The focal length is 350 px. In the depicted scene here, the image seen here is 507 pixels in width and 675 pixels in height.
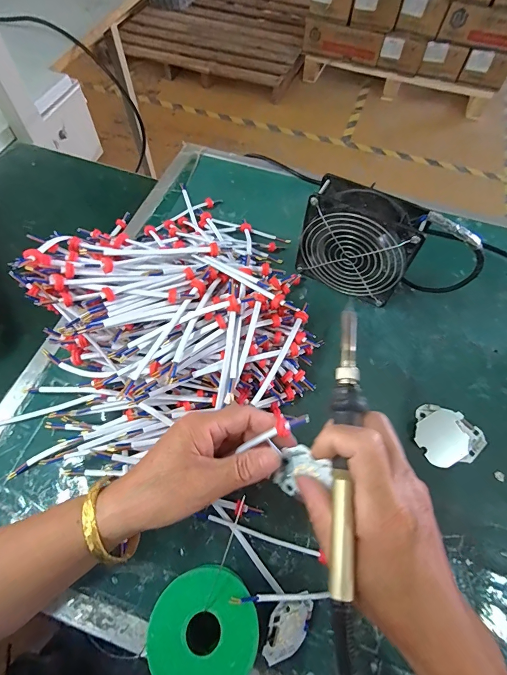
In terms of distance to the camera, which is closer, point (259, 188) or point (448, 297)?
point (448, 297)

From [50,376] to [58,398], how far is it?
32 mm

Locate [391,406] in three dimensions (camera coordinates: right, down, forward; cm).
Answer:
(14.4, 7.2, 37.0)

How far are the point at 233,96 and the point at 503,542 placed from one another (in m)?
2.31

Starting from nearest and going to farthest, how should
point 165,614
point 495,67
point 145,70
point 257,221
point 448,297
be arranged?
point 165,614
point 448,297
point 257,221
point 495,67
point 145,70

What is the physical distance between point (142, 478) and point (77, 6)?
1111 mm

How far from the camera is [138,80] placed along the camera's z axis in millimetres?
2048

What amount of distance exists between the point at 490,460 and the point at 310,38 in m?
2.31

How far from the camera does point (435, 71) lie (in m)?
1.86

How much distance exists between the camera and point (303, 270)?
45.1 cm

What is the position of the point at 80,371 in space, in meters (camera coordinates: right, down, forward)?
(-0.164, 0.032, 0.336)

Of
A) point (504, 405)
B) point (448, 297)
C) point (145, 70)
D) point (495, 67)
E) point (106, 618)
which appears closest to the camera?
point (106, 618)

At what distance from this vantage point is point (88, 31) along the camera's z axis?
82.5 cm

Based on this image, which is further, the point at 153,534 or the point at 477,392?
the point at 477,392

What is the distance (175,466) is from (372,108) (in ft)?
7.60

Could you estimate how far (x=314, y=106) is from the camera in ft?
6.44

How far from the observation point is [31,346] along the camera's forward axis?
15.41 inches

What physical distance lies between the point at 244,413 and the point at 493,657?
0.19m

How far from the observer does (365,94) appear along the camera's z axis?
202.0 centimetres

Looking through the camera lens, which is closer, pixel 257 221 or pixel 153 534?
pixel 153 534

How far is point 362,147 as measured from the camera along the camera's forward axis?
185.5cm

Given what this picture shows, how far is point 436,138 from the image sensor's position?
1.86 m

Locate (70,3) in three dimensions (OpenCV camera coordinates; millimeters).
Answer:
(-434, -792, 841)
